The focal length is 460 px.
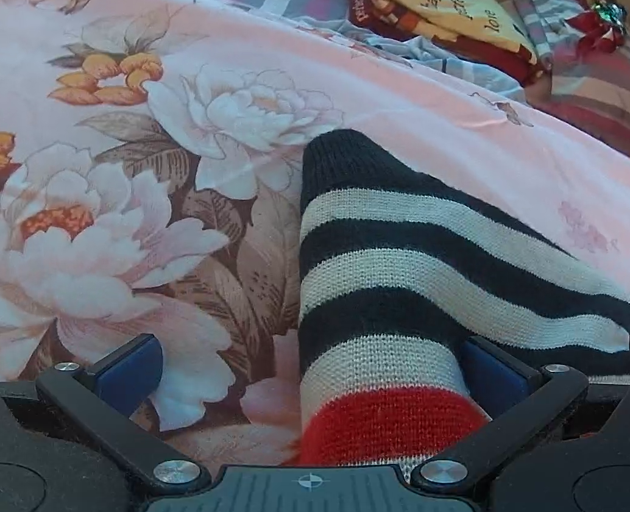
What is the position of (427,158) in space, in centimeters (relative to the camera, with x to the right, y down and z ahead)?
(6.1, -5.2, 23.9)

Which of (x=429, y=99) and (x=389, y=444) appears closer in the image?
(x=389, y=444)

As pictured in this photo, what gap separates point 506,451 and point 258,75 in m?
0.227

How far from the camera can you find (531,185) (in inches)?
10.23

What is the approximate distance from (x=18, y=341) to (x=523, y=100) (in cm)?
90.2

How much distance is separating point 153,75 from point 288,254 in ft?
0.405

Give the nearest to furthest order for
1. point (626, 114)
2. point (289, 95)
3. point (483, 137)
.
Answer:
point (289, 95)
point (483, 137)
point (626, 114)

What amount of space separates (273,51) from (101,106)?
115 millimetres

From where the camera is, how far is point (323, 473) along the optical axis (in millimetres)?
64

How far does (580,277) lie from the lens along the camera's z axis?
0.548 ft

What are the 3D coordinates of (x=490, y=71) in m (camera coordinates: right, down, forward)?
(0.339, -0.350, 0.777)

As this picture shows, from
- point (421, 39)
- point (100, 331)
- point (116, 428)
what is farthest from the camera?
point (421, 39)

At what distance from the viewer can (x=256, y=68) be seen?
24.3cm

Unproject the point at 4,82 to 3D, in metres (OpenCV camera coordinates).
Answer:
(-0.161, -0.087, 0.183)

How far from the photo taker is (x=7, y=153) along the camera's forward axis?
0.529 feet

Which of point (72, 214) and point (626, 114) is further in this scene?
point (626, 114)

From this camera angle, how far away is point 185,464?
65mm

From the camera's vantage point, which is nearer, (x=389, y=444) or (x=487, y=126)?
(x=389, y=444)

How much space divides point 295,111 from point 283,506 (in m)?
0.205

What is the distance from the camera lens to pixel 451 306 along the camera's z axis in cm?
13.5

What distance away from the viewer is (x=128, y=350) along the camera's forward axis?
117 millimetres

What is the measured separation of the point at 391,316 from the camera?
122mm

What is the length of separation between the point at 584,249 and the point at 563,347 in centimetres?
11.9
